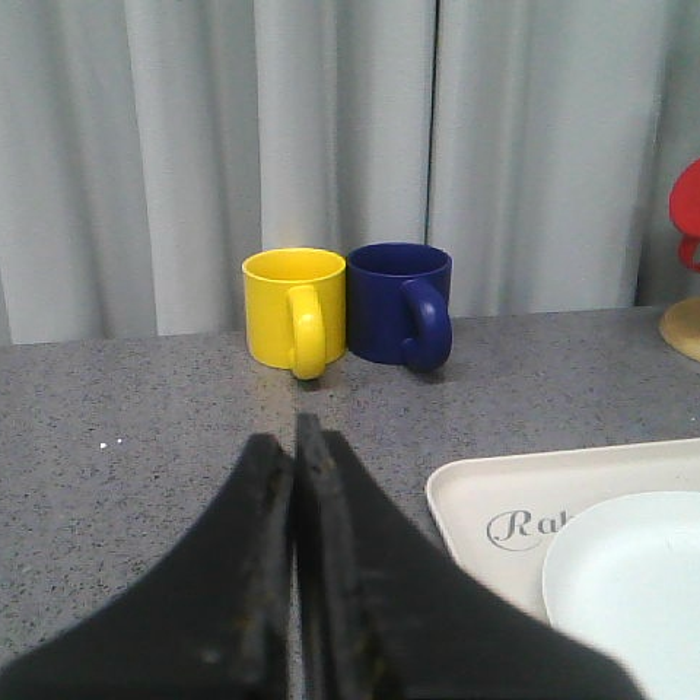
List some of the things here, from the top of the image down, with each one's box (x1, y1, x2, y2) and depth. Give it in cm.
blue mug: [346, 242, 452, 372]; 57.2 cm
yellow mug: [242, 248, 346, 379]; 56.1 cm

